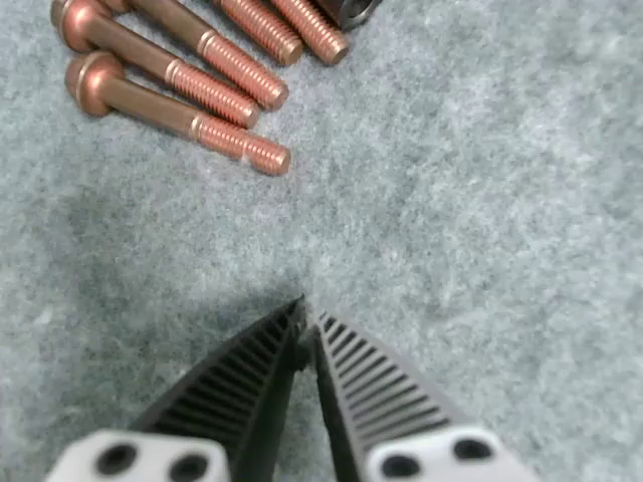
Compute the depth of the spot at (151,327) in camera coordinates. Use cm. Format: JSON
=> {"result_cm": 14.1}
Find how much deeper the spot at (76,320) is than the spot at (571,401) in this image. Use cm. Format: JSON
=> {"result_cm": 2.9}
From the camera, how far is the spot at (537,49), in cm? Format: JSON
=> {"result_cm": 11.8}
